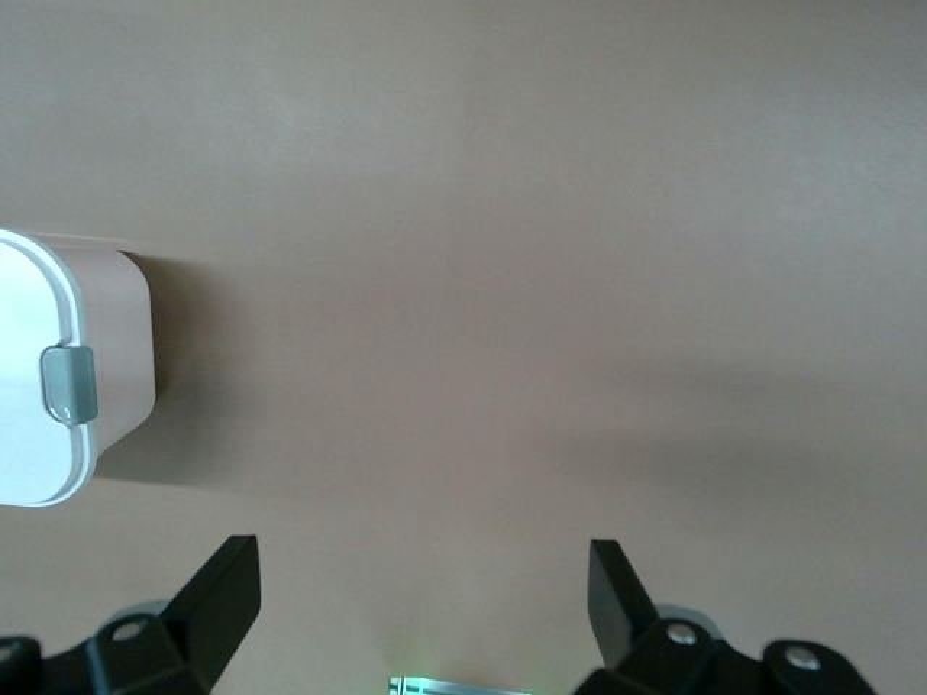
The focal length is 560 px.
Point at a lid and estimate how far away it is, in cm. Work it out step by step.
Pixel: (47, 362)
Opposite edges: (48, 249), (48, 504)
Apparent span = 504 - 249 = 255 px
Physical span ≈ 21.2 cm
Distance from the camera = focal length · physical span / apparent span = 560 · 21.2 / 255 = 46.6 cm
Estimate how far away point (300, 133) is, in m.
0.538
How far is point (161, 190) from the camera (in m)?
0.559
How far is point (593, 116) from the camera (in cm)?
51.7
